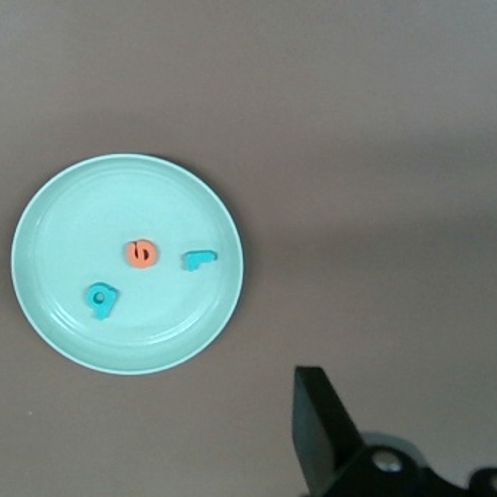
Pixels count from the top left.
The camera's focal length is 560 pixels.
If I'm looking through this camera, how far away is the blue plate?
0.496 m.
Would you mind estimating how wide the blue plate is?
0.198 m.
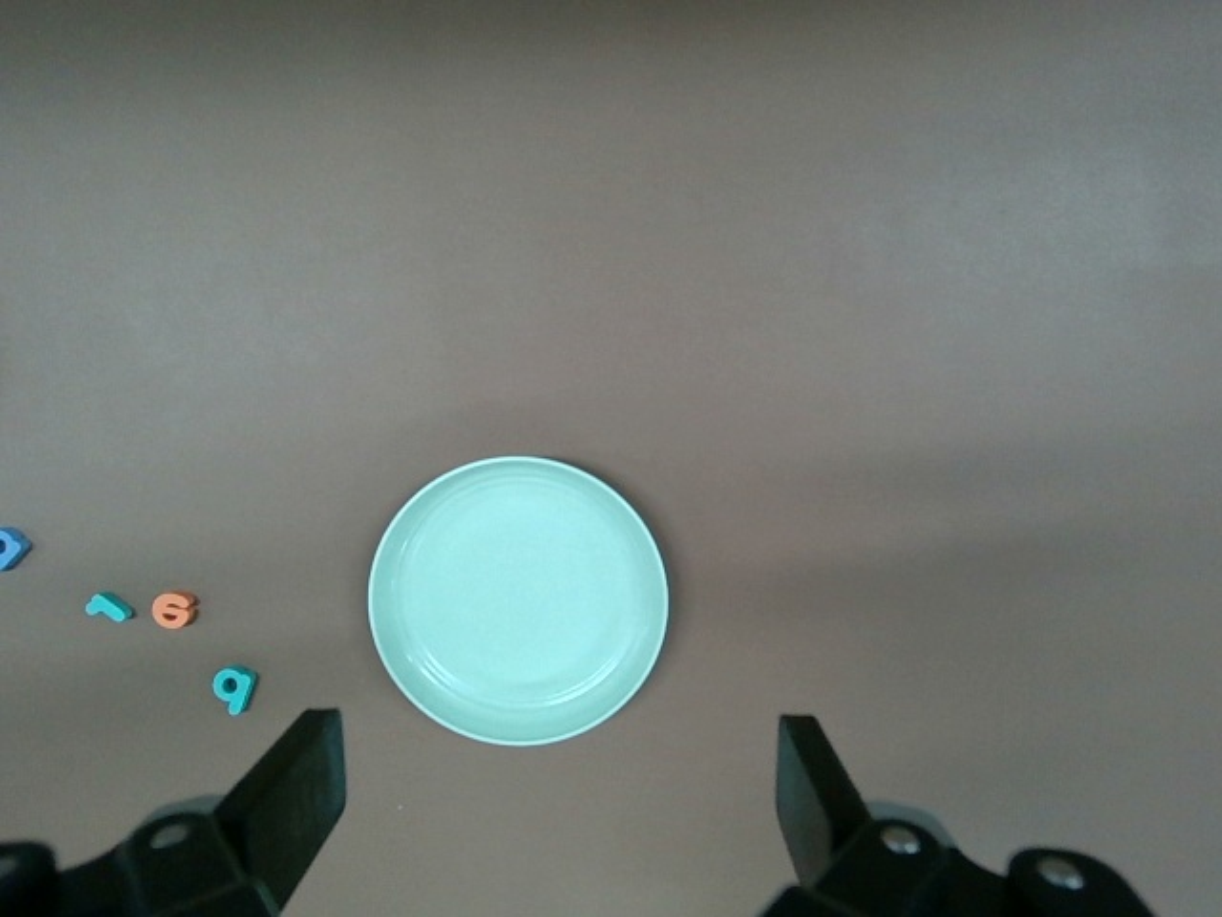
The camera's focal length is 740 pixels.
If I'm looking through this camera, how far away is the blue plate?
0.506 m.
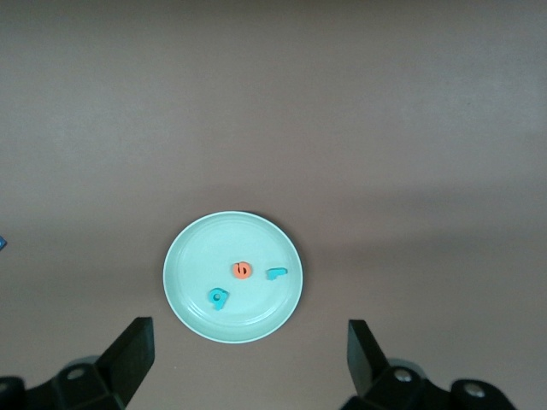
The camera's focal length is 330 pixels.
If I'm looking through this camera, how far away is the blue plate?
0.498 m.
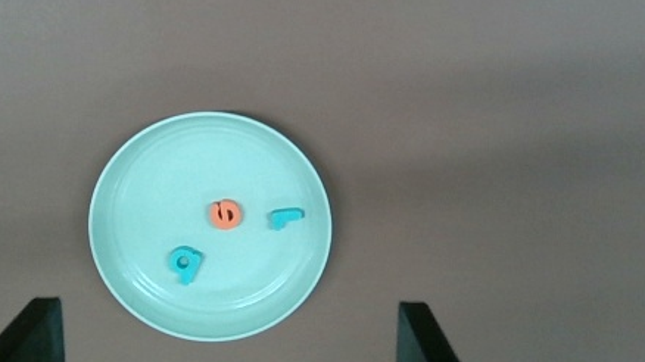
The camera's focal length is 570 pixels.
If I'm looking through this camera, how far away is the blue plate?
0.494 m.
